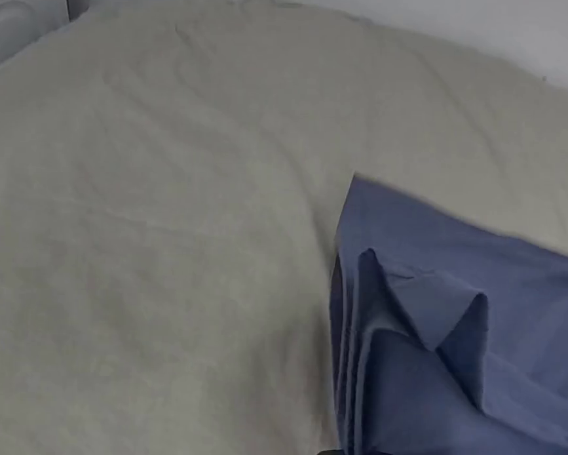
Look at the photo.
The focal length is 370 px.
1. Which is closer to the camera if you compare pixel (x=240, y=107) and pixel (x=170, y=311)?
pixel (x=170, y=311)
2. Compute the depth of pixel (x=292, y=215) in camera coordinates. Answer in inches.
12.9
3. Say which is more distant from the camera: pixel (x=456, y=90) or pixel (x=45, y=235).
pixel (x=456, y=90)
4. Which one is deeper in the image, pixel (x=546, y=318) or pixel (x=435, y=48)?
pixel (x=435, y=48)
